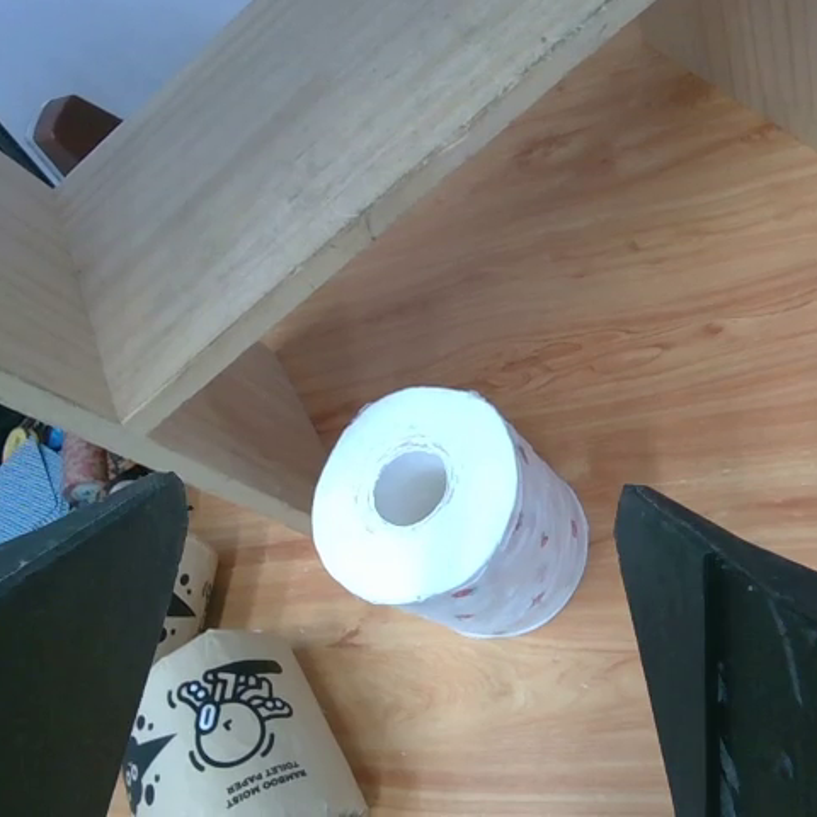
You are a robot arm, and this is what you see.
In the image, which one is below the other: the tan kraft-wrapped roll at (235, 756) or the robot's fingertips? The tan kraft-wrapped roll at (235, 756)
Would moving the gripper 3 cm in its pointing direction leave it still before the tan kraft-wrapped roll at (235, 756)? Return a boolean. False
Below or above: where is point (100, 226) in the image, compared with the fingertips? Above
